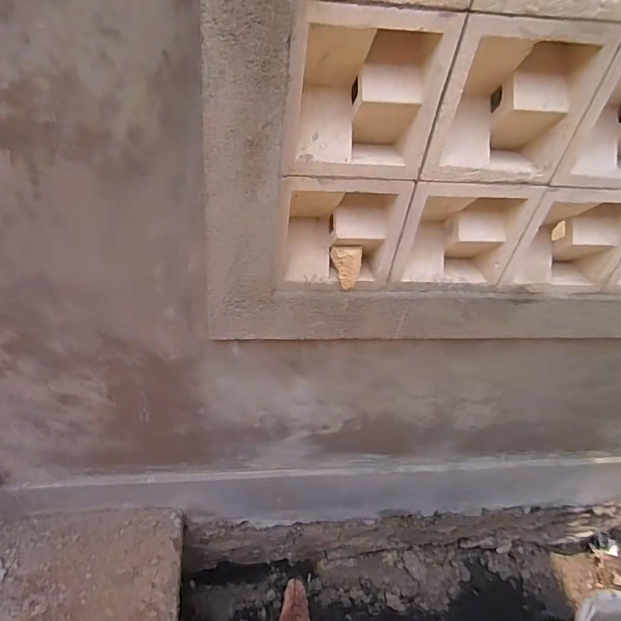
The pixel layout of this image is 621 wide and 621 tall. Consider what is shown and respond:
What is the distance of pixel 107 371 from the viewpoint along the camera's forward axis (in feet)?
2.562

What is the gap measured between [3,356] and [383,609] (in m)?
1.321

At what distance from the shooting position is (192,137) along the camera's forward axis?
54.0 cm

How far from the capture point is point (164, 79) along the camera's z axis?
496mm

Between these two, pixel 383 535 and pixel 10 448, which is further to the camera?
pixel 383 535

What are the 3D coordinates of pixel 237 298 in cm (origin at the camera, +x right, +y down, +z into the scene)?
(-12.0, -1.9, 70.3)

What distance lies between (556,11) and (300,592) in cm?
152.7

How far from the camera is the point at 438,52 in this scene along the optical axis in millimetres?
530

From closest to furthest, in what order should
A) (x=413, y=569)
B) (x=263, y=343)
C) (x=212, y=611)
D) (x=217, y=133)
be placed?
(x=217, y=133) → (x=263, y=343) → (x=212, y=611) → (x=413, y=569)

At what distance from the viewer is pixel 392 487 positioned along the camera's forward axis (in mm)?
1178

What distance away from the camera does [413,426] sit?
1023mm

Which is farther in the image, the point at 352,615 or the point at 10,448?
the point at 352,615

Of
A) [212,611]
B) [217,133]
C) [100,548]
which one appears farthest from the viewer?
[212,611]

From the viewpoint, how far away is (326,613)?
1357 mm

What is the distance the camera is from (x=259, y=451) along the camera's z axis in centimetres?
101.2

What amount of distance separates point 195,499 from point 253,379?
46.4 cm

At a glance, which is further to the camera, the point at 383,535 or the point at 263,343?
the point at 383,535

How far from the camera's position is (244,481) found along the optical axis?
3.567 feet

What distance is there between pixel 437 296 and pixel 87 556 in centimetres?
98.3

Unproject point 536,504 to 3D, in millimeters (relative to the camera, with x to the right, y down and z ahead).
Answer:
(644, 559, 1323)

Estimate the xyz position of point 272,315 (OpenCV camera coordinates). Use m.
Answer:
(-0.066, 0.008, 0.739)

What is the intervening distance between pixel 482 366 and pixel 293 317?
1.419 ft

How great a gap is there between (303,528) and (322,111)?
109.0 cm
